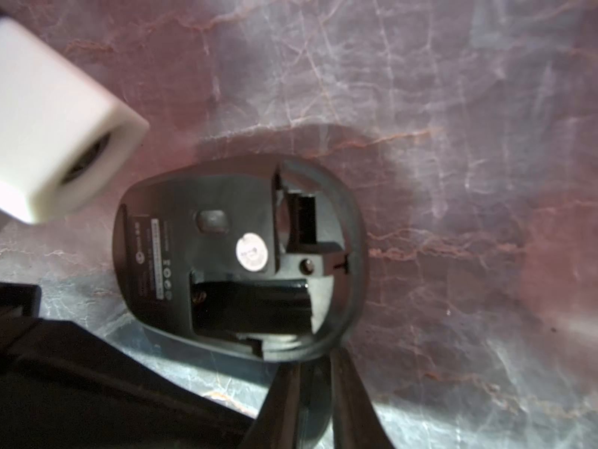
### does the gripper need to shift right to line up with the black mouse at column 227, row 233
no

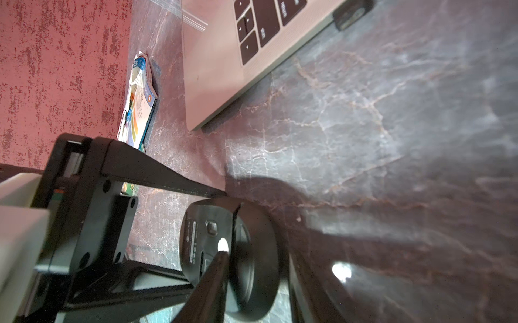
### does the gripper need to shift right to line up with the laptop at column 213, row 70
no

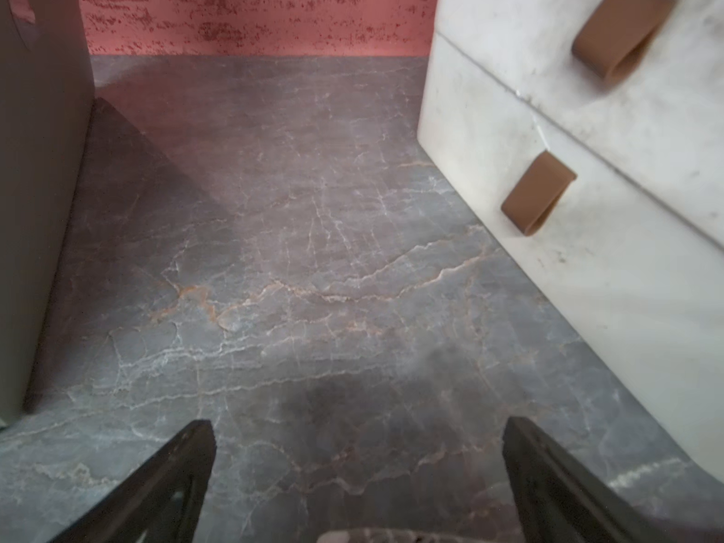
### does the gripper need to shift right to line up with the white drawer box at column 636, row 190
yes

